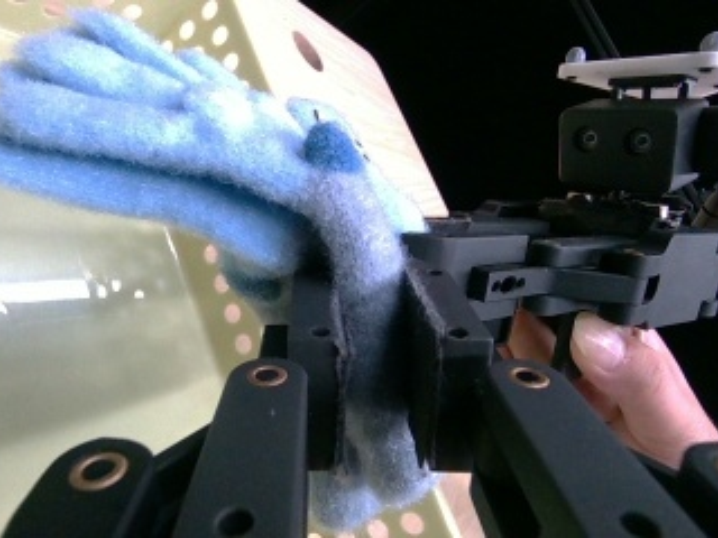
real distance the spot at (126, 328) to the spot at (335, 182) (centimeters): 15.3
the spot at (126, 328) camera distance (centimeters): 19.7
distance camera to the spot at (642, 384) (centimeters): 16.6
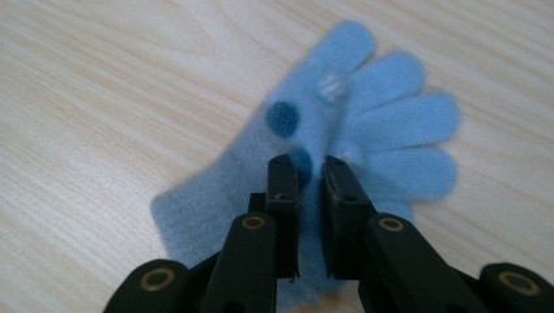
real distance the spot at (378, 30) to the spot at (512, 123) (centimeters): 6.6
the spot at (111, 43) camera distance (centimeters): 12.8
distance camera to the spot at (378, 30) (centimeters): 12.2
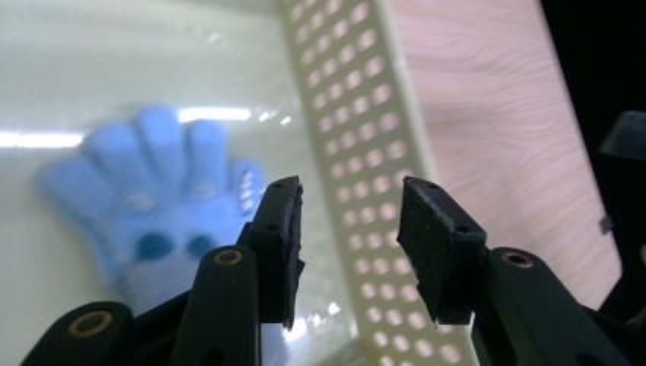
real distance the spot at (401, 144) to the spot at (448, 133) (centimeters): 17.8
the spot at (410, 234) camera distance (centimeters): 9.6
distance camera to the spot at (448, 133) (centimeters): 32.4
